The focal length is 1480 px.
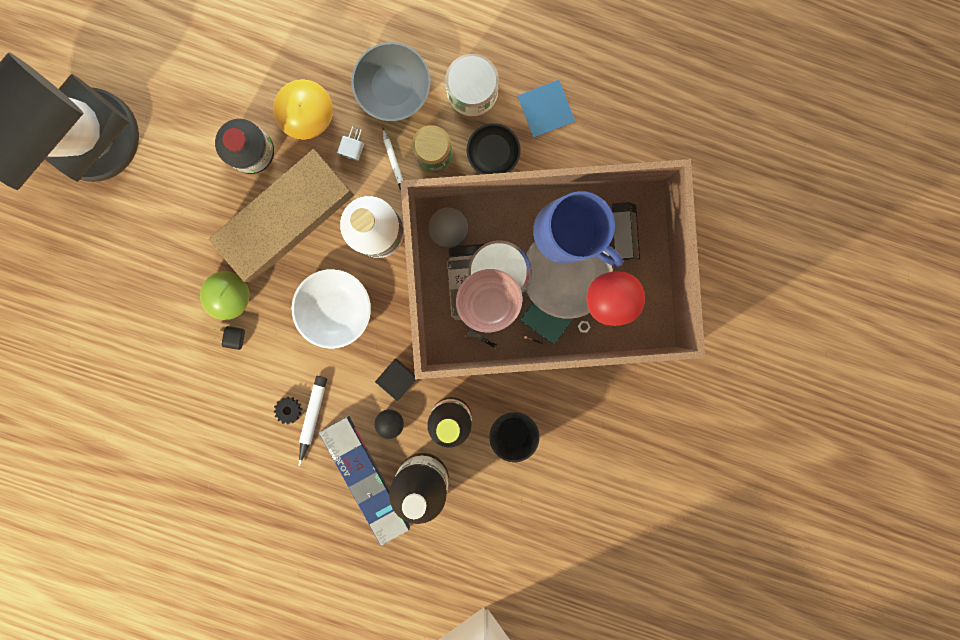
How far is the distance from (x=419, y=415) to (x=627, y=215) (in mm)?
418

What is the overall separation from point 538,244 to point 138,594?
780 millimetres

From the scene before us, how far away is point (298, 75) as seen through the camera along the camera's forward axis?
7.046 ft

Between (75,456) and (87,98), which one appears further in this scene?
(75,456)

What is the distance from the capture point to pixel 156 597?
2156 millimetres

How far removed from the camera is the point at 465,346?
7.051ft

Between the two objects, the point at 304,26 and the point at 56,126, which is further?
the point at 304,26

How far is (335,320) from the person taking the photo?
2.15 meters

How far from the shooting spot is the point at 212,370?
215.2cm

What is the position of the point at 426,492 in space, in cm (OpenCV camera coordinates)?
(-6.9, 22.4, 191.9)

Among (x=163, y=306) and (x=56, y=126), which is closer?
(x=56, y=126)

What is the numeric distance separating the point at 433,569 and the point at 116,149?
75.8 centimetres

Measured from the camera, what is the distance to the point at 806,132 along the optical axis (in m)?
2.15

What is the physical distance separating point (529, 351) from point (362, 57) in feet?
1.59

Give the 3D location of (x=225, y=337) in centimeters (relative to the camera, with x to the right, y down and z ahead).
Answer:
(-36.5, 2.5, 212.3)

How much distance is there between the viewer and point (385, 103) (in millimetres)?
2144

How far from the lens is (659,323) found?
2.15 meters
